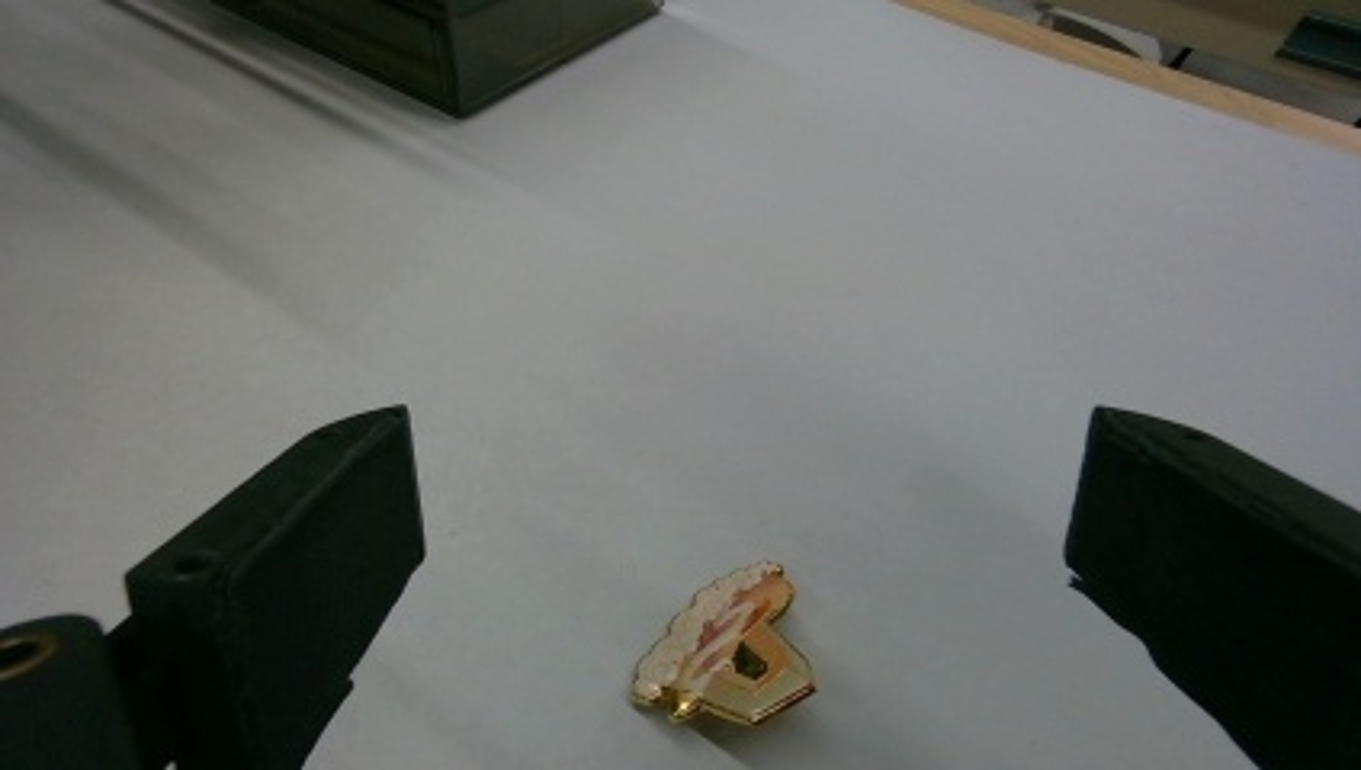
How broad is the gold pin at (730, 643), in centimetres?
Looks like 3.0 cm.
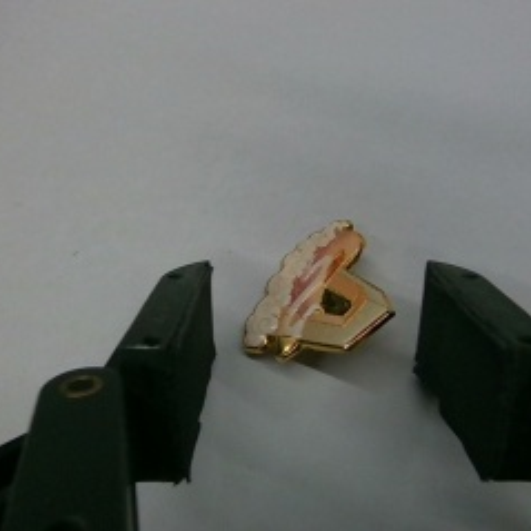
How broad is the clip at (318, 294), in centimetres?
Looks like 2.8 cm.
